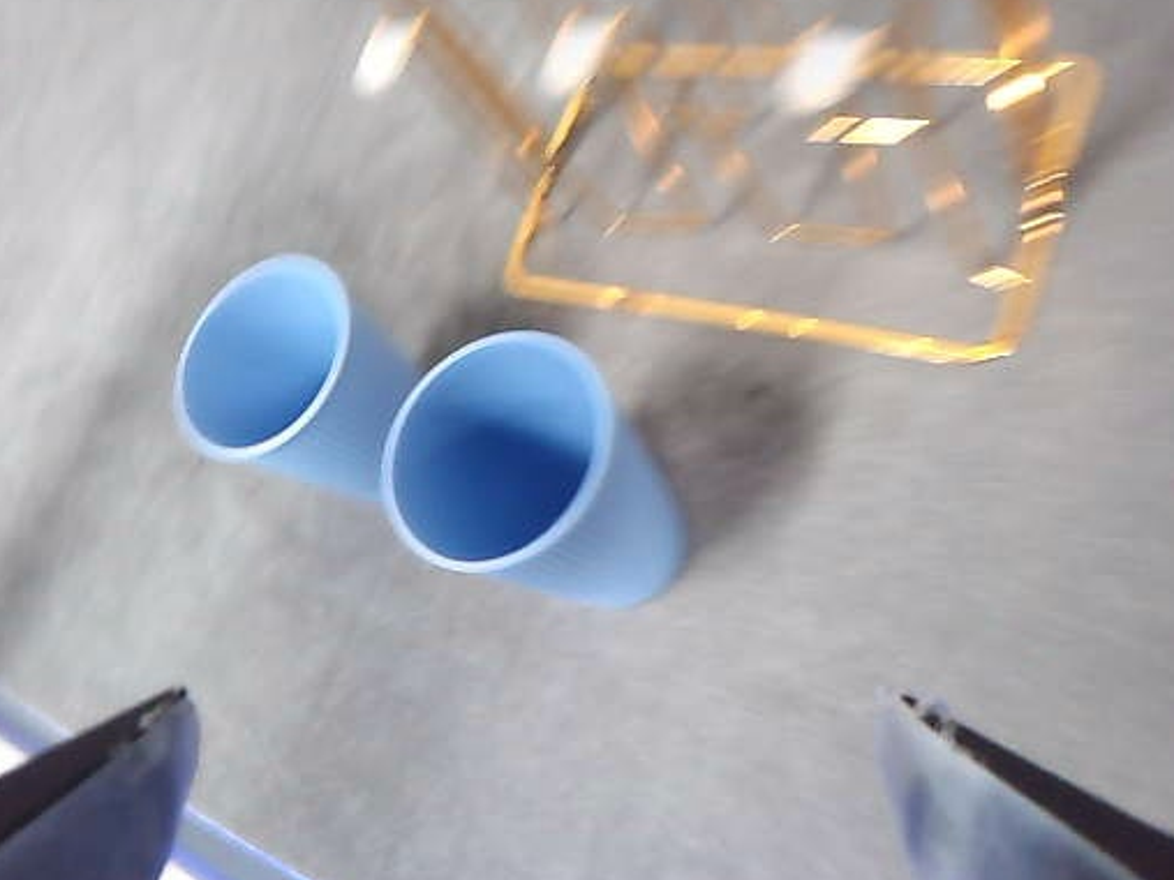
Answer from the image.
Measure the width of the blue cup at <518, 479> from the image. Report lengths in millimeters.
104 mm
Depth estimate for the blue cup at <518, 479>, please. Report lengths in millimeters.
413 mm
